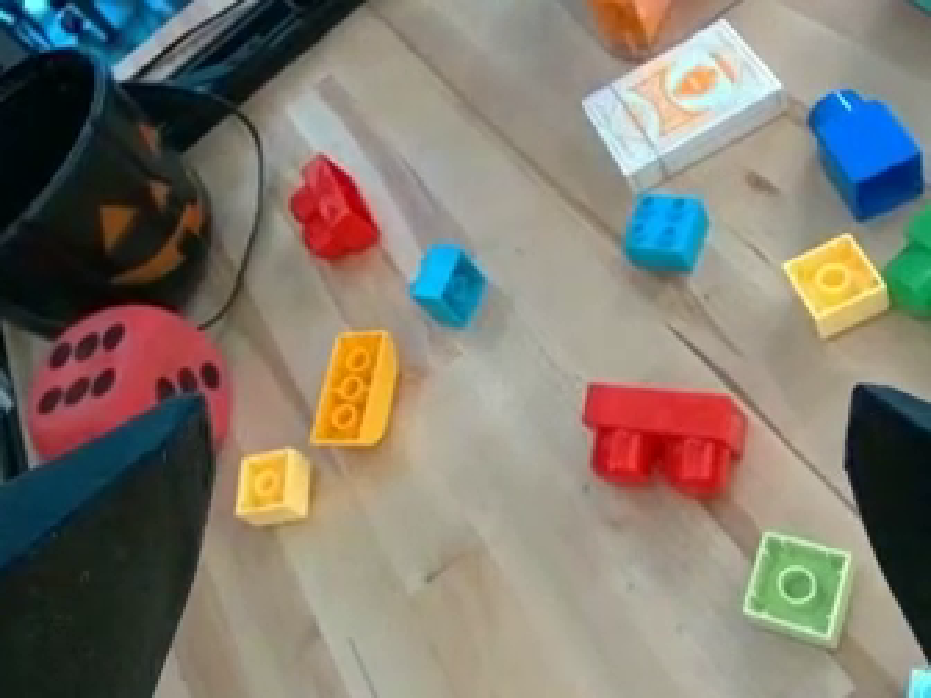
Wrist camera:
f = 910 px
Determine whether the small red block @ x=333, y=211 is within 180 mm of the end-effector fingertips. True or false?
False
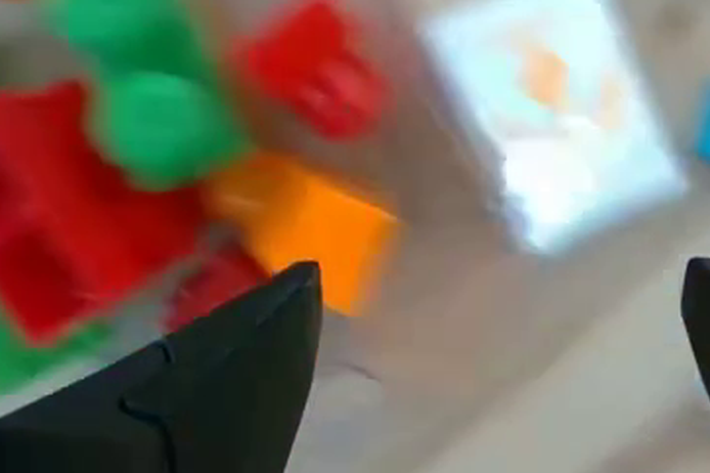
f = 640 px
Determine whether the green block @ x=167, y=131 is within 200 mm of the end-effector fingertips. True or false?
True
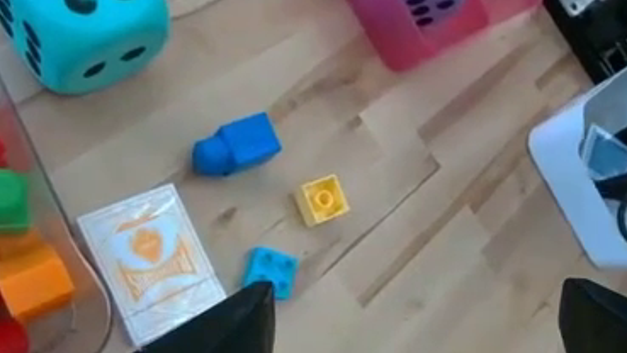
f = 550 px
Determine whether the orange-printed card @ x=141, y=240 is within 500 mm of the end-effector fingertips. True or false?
True
